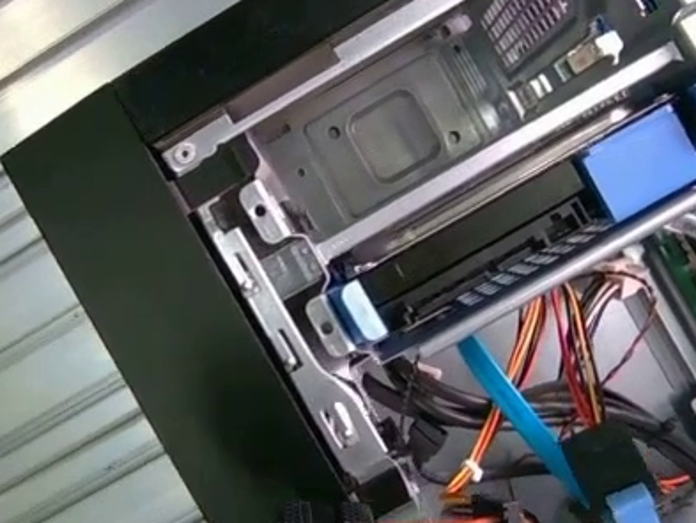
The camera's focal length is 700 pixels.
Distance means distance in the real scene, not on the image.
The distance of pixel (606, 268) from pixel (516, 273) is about 14.8 centimetres.
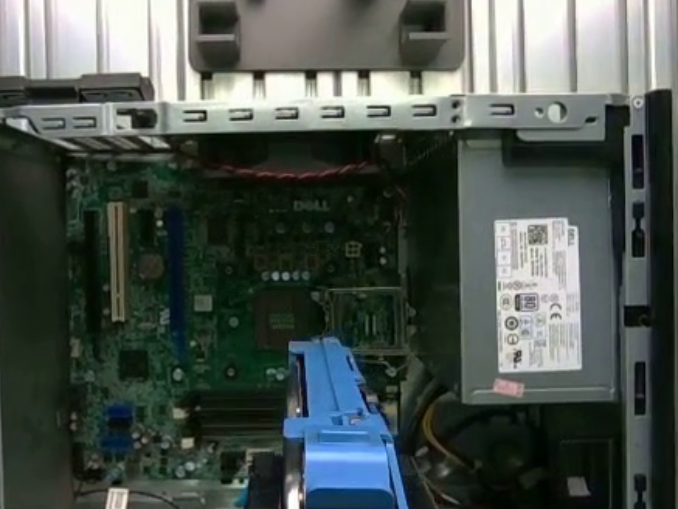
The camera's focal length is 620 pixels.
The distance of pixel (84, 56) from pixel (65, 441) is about 28.9 centimetres.
